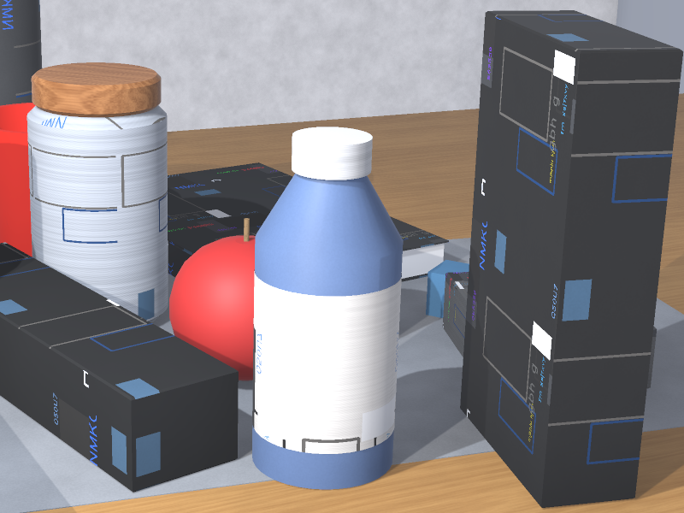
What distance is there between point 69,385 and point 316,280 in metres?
0.115

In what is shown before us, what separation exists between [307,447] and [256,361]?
38mm

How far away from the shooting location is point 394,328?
1.764 feet

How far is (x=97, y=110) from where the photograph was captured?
646 millimetres

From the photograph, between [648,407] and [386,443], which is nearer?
[386,443]

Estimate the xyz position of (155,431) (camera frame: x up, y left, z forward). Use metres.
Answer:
(-0.066, 0.070, 0.531)

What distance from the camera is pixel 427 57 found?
4.410 metres

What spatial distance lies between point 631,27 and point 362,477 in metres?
4.232

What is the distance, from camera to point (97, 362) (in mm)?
551

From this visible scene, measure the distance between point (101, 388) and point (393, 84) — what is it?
153.78 inches

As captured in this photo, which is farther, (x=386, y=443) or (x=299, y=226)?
(x=386, y=443)

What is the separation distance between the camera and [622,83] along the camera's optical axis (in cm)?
48.4

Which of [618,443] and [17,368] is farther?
[17,368]

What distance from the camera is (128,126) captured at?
652 mm

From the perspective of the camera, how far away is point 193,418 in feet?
1.775

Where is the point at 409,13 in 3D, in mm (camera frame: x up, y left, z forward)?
(749, -209, 4340)

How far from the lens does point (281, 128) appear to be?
1119 mm

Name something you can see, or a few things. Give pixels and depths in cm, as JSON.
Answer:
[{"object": "jar", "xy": [101, 180], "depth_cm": 65.4}, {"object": "box", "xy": [567, 248], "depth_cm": 49.9}]
